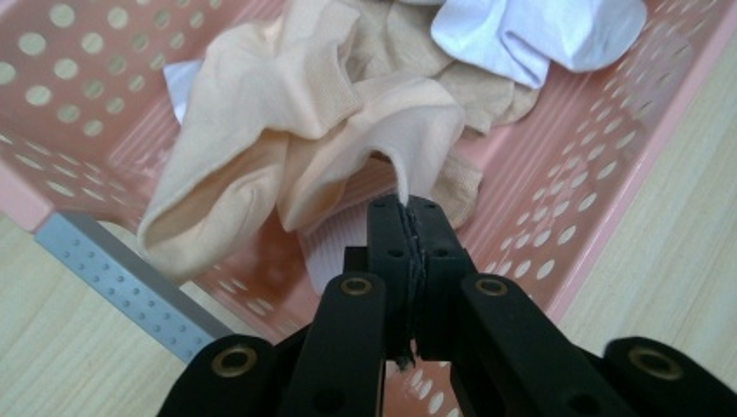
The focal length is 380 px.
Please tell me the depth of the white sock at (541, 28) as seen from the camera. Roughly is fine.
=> 0.21m
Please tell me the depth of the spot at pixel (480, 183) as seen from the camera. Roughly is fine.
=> 0.21m
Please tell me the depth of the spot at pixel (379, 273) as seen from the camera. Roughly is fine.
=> 0.08m
